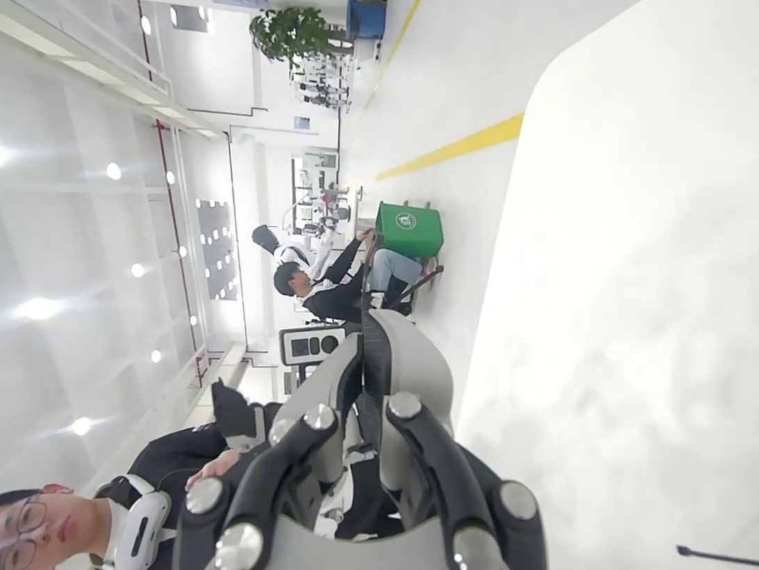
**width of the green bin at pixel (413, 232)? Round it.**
Approximately 49 cm

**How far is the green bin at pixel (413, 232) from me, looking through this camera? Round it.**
Approximately 223 cm

